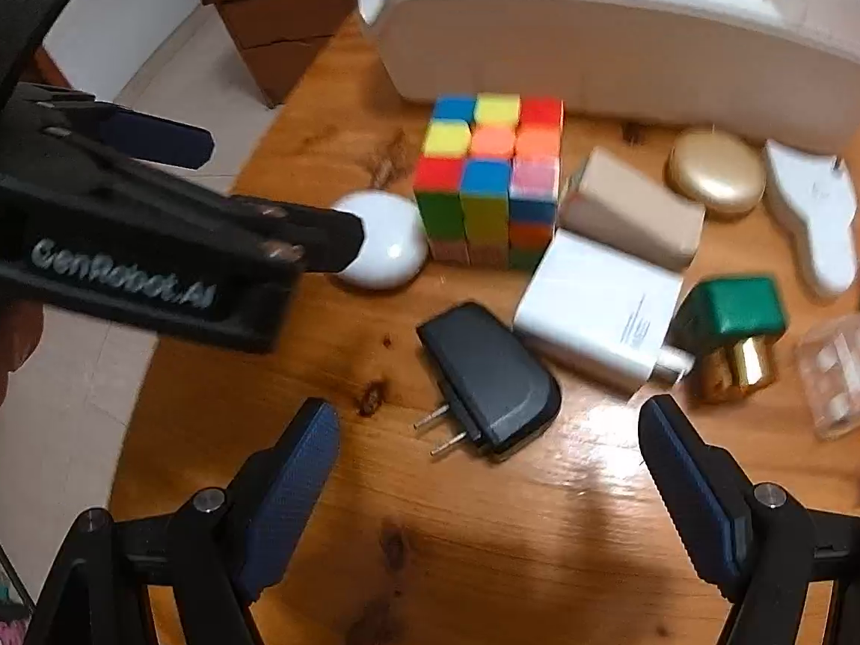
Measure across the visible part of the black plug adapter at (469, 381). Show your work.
Real span ≈ 5.9 cm
Endpoints: (427, 321), (518, 451)
Span in pixels = √((518 - 427)² + (451 - 321)²) = 159 px
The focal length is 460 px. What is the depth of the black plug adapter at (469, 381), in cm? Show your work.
Depth = focal length × real span / span in pixels = 460 × 5.9 / 159 = 17.1 cm
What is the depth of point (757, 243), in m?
0.205
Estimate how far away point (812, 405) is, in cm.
16.5
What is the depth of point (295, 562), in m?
0.153
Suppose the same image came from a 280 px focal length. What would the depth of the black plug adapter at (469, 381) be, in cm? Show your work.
Depth = focal length × real span / span in pixels = 280 × 5.9 / 159 = 10.4 cm
